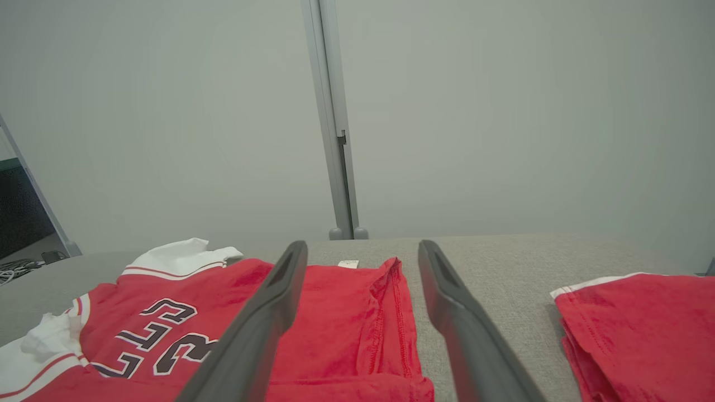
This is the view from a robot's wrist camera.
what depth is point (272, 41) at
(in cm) 62.3
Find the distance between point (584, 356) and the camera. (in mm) 197
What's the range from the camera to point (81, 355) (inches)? 9.1
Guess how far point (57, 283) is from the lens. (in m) 0.420
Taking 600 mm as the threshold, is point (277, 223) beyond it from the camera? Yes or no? Yes.
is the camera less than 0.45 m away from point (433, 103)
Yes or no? No.
